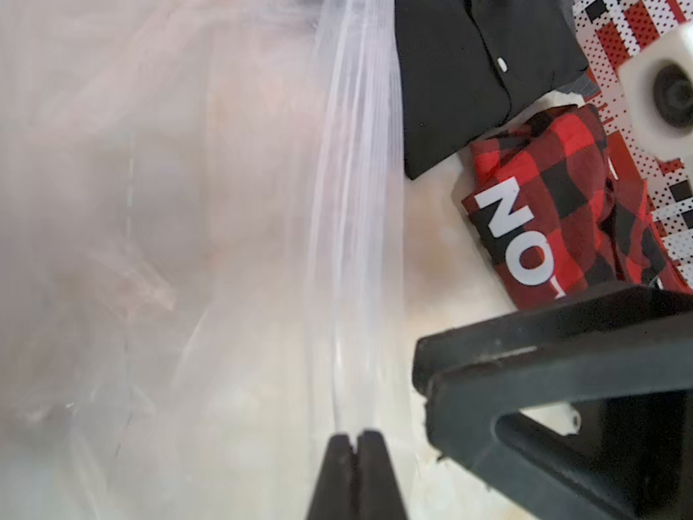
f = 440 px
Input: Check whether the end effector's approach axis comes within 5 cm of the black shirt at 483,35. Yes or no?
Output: No
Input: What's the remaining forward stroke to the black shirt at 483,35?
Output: Looks like 12.2 in.
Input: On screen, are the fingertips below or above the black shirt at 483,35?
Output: In the shot, the fingertips are below the black shirt at 483,35.
